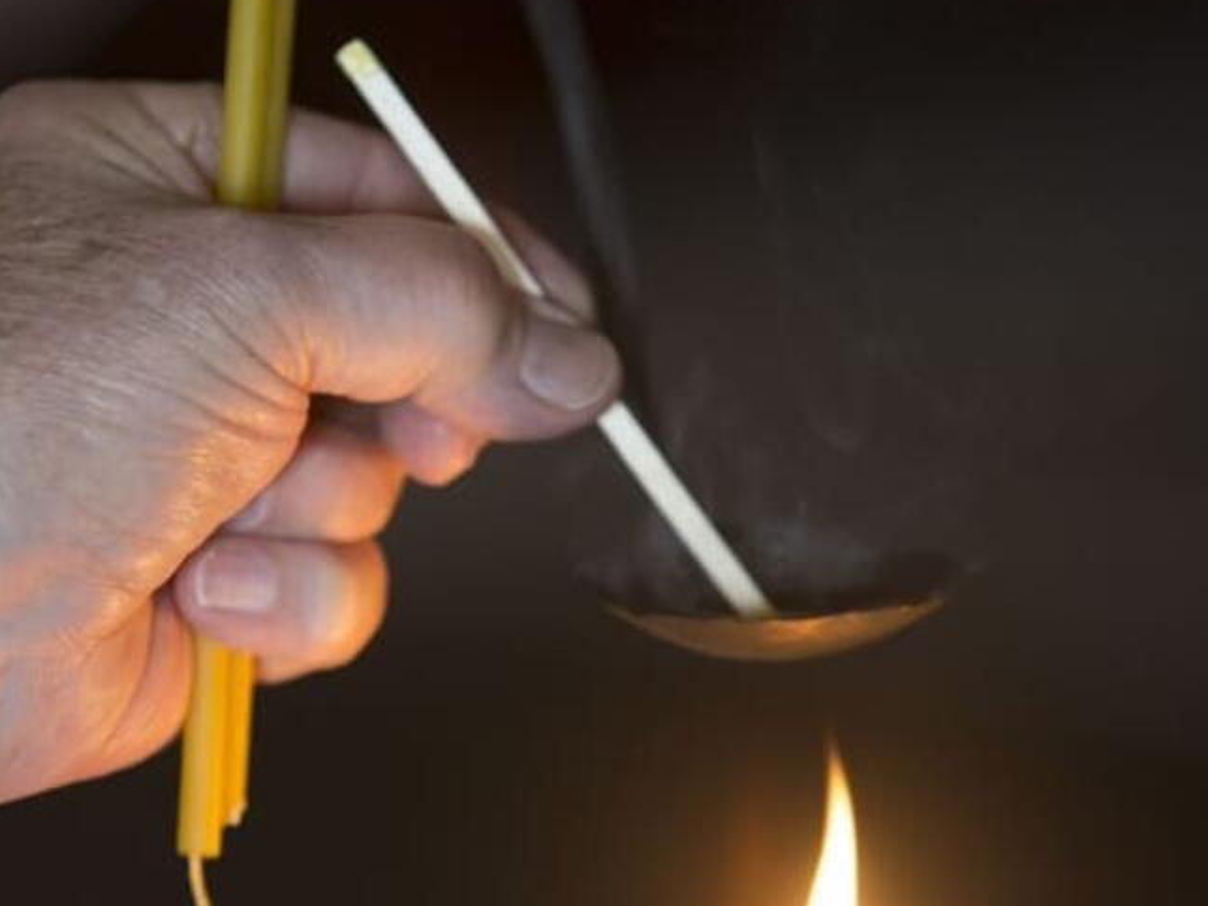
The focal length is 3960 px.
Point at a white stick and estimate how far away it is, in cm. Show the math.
Pixel: (525, 281)
Edges: (344, 46), (759, 617)
Apparent size = √((759 − 344)² + (617 − 46)²) = 706 px
True size ≈ 10.5 cm
Depth = focal length × true size / apparent size = 3960 × 10.5 / 706 = 58.9 cm
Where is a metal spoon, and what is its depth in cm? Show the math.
Pixel: (808, 624)
Edges: (615, 615), (945, 596)
Apparent size = √((945 − 615)² + (615 − 596)²) = 331 px
True size ≈ 5.0 cm
Depth = focal length × true size / apparent size = 3960 × 5.0 / 331 = 59.8 cm
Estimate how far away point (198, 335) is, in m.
0.579
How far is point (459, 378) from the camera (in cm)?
60.1
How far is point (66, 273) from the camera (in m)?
0.580
